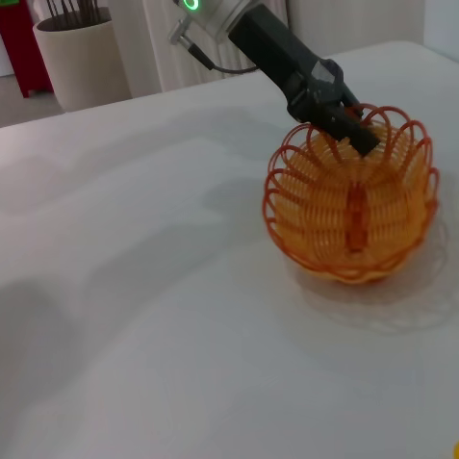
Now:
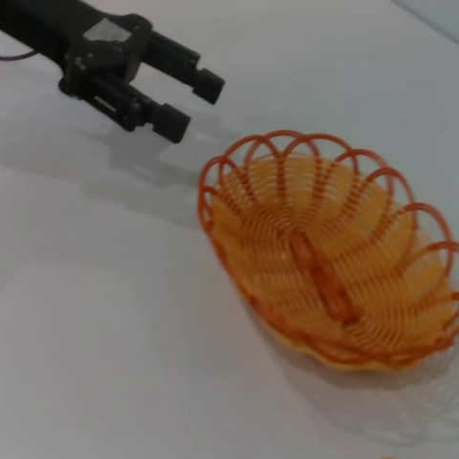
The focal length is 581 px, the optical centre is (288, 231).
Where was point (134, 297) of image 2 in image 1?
[243, 323]
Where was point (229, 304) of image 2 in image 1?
[323, 326]
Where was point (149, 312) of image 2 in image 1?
[256, 334]
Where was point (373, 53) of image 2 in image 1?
[447, 114]
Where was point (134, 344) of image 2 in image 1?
[245, 359]
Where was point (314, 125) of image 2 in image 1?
hidden
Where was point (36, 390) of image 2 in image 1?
[169, 394]
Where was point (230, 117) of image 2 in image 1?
hidden
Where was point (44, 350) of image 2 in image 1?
[174, 365]
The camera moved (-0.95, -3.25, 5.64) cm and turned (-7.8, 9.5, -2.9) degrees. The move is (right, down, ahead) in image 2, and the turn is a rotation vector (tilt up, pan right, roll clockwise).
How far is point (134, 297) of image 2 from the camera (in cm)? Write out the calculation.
In image 1: (243, 323)
Lens distortion: small
Without the rotation = (243, 323) rotated by (7.8, -9.5, 2.9) degrees = (142, 240)
Disparity in y = 240 - 297 = -57 px
Pixels from centre = 240 - 231 = 9 px
Depth = (focal length · move down - pixels from centre · move ahead) / disparity = (581 · (-3.25) - 9 · 5.64) / (-57) = (-1888.25 - 50.76) / (-57) = -1939.01 / (-57) = 34.0 cm
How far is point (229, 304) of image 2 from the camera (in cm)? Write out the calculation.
In image 1: (323, 326)
Lens distortion: small
Without the rotation = (323, 326) rotated by (7.8, -9.5, 2.9) degrees = (224, 245)
Disparity in y = 245 - 304 = -59 px
Pixels from centre = 245 - 231 = 14 px
Depth = (focal length · move down - pixels from centre · move ahead) / disparity = (581 · (-3.25) - 14 · 5.64) / (-59) = (-1888.25 - 78.96) / (-59) = -1967.21 / (-59) = 33.3 cm
